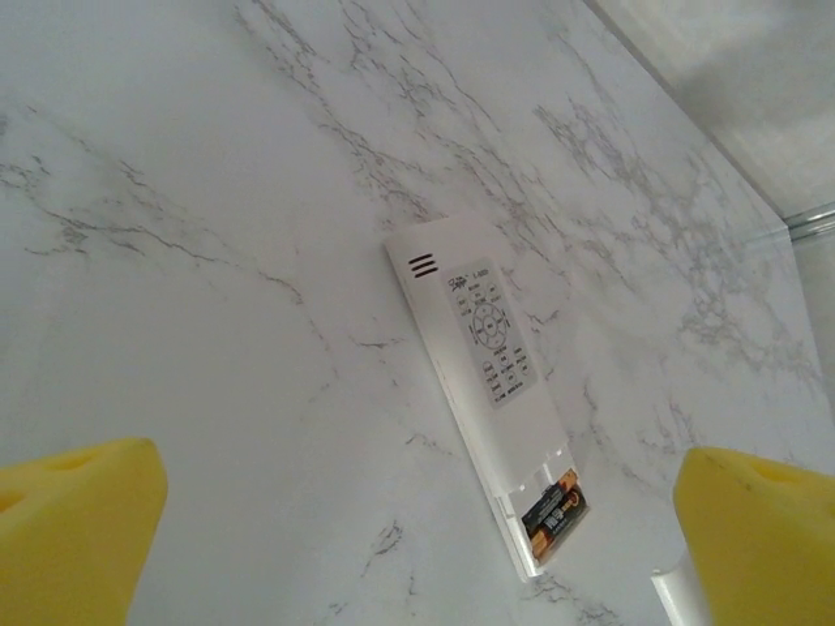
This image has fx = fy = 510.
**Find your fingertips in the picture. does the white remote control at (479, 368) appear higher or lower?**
higher

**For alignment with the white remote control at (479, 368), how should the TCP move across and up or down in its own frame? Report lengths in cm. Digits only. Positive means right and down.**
(2.3, 5.1)

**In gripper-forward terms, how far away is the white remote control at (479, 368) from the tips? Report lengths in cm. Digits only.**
10.3

